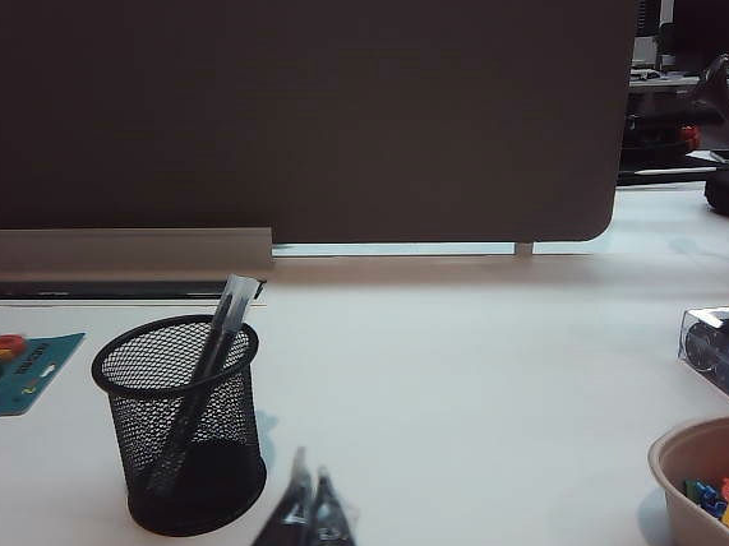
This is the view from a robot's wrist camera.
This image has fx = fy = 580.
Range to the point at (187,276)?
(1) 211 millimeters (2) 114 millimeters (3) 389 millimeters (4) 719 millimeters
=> (4) 719 millimeters
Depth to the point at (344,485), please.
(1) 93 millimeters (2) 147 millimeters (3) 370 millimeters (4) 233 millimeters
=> (3) 370 millimeters
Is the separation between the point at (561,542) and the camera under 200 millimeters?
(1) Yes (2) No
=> (2) No
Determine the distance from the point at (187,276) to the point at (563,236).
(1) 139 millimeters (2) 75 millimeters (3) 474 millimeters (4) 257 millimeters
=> (3) 474 millimeters
